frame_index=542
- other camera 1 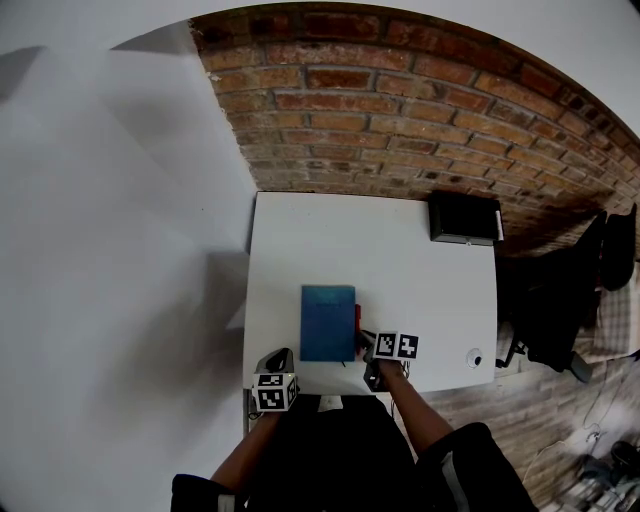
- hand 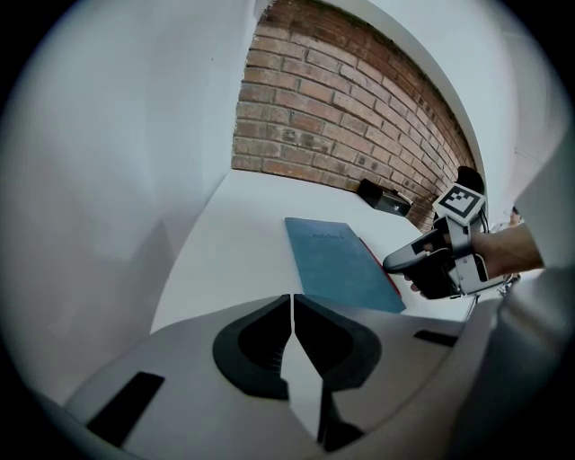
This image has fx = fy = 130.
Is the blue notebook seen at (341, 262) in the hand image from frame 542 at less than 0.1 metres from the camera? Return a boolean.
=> False
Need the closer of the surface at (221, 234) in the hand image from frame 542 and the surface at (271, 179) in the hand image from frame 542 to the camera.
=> surface at (221, 234) in the hand image from frame 542
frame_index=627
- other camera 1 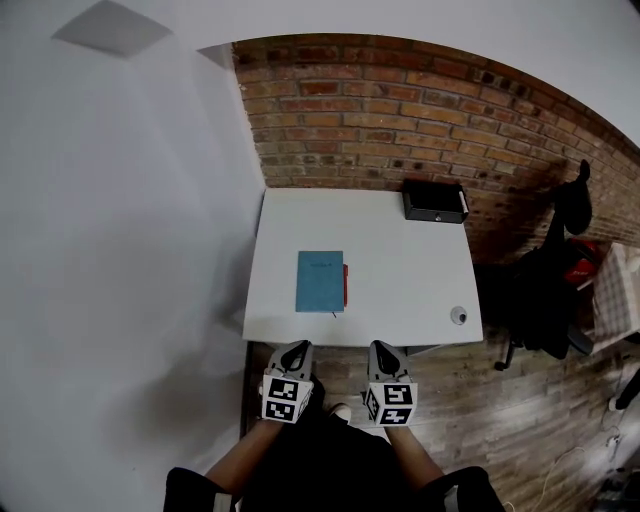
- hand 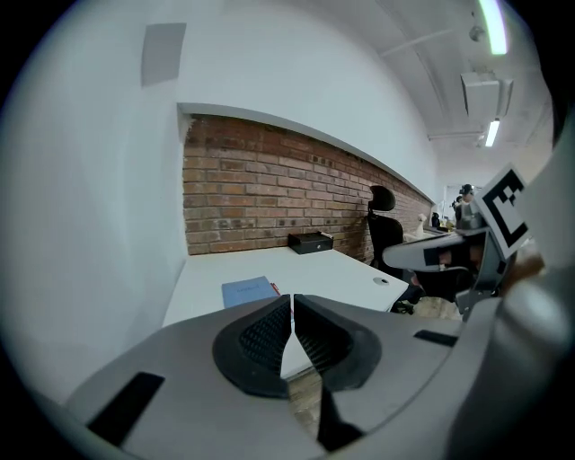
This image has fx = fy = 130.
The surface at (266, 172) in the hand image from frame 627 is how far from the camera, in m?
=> 0.69
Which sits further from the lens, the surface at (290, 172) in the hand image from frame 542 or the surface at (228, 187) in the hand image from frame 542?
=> surface at (290, 172) in the hand image from frame 542
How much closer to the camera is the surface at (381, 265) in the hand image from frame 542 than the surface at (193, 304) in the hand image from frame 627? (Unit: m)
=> 0.07
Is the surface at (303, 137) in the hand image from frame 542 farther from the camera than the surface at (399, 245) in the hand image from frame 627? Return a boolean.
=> True
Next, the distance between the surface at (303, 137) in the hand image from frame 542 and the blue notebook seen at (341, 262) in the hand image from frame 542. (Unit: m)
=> 0.43
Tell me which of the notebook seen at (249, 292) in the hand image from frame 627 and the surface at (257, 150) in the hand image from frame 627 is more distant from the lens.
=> surface at (257, 150) in the hand image from frame 627
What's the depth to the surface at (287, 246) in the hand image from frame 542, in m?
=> 0.22
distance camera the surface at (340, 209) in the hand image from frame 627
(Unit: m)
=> 1.00
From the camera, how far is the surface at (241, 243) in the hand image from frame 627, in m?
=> 0.70
